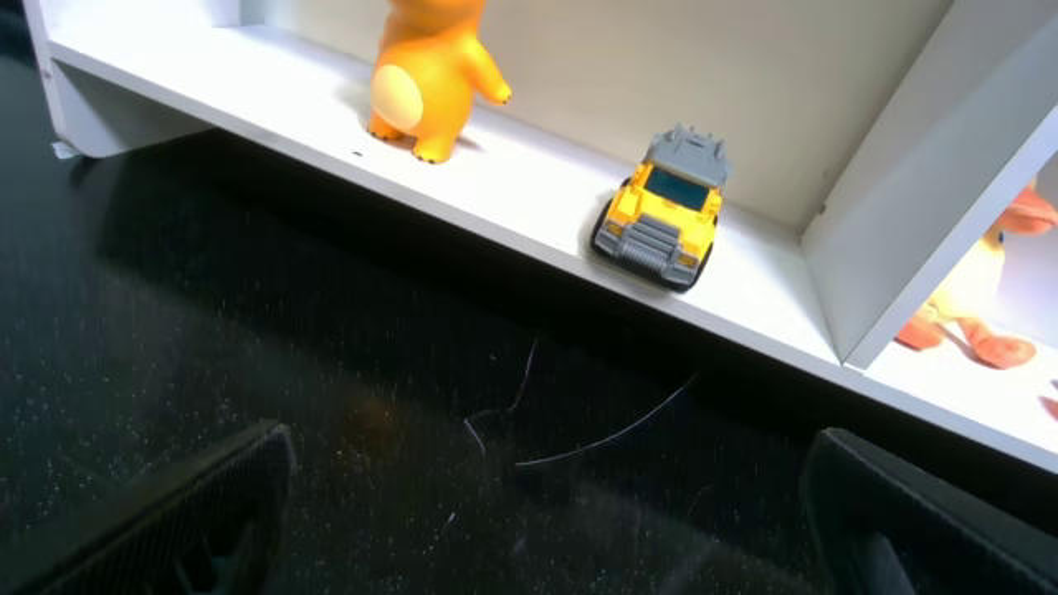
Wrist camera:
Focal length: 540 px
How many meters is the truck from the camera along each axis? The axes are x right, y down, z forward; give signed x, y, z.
(0.077, -0.046, 0.278)
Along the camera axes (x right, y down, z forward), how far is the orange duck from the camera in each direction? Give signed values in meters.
(-0.053, -0.132, 0.316)
